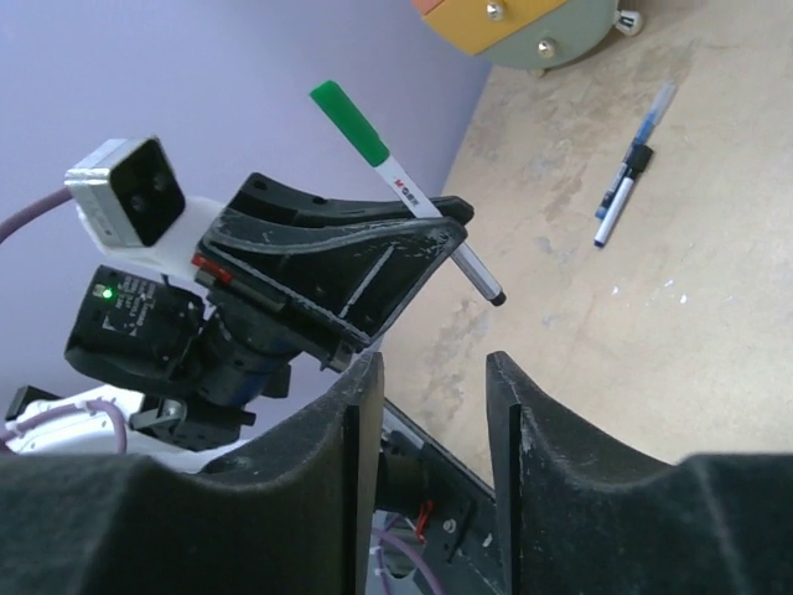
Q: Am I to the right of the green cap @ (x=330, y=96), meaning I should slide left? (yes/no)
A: yes
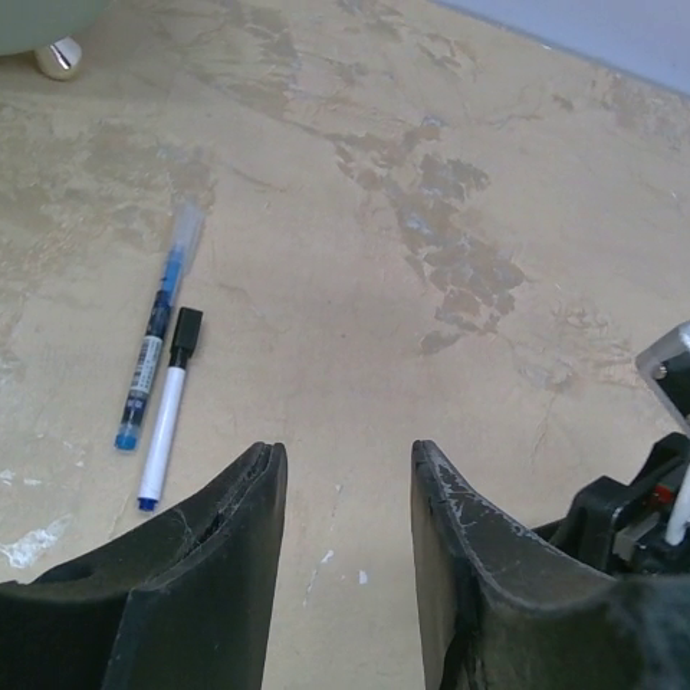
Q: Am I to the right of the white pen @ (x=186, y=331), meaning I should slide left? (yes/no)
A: yes
